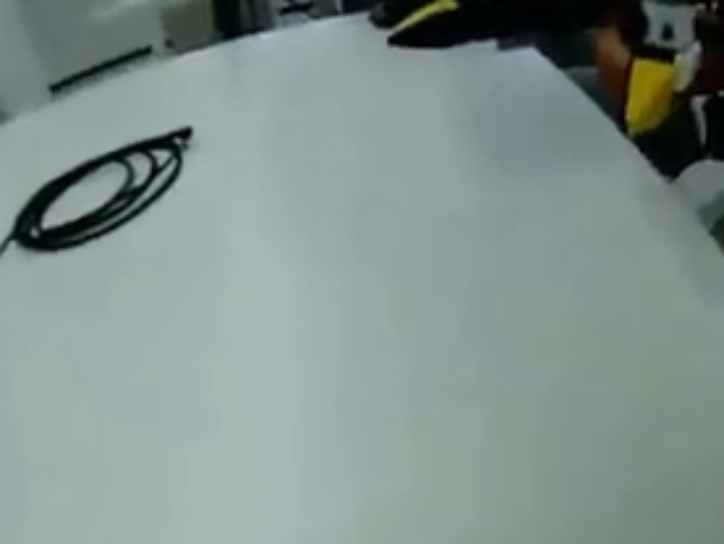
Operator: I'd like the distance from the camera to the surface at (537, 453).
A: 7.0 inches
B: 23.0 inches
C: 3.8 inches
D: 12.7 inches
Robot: A
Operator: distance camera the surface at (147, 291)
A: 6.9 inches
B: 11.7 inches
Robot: B
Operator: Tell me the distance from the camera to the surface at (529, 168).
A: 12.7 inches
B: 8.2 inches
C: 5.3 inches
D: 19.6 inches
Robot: A
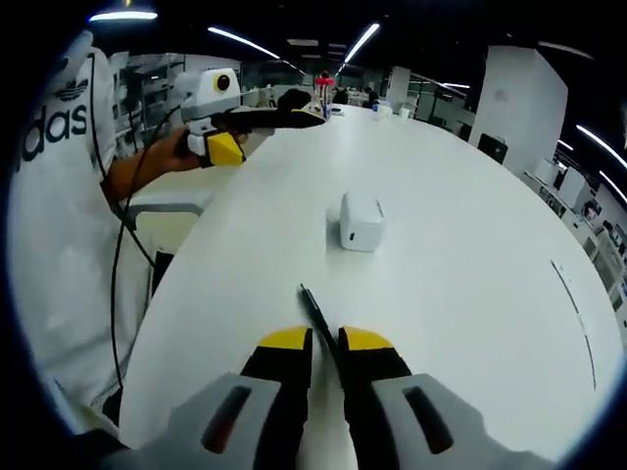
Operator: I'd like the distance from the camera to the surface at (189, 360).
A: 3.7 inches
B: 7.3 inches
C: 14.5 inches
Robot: A
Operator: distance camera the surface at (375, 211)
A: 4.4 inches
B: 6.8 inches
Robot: B
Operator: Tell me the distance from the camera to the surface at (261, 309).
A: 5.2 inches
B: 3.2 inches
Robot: A
